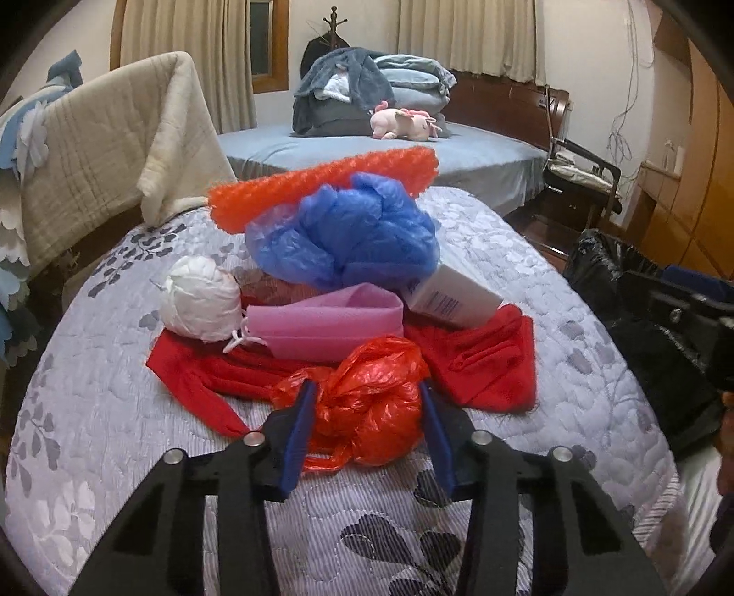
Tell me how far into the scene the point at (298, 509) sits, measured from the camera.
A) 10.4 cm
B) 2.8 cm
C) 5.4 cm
A)
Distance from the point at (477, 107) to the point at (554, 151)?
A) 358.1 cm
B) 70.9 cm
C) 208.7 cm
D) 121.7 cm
D)
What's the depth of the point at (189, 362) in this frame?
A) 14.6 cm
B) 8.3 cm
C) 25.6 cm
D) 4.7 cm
A)
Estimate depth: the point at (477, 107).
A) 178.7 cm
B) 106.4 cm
A)
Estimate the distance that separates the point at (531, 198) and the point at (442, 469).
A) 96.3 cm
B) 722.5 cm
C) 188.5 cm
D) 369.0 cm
C)
